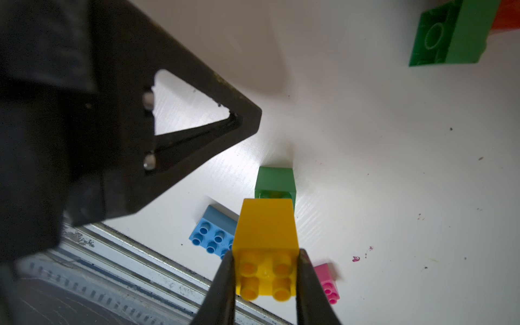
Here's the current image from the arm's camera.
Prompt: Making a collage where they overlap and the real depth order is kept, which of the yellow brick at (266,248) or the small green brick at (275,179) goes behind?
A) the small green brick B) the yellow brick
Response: A

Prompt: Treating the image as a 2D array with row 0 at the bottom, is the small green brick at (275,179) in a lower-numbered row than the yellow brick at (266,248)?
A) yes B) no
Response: B

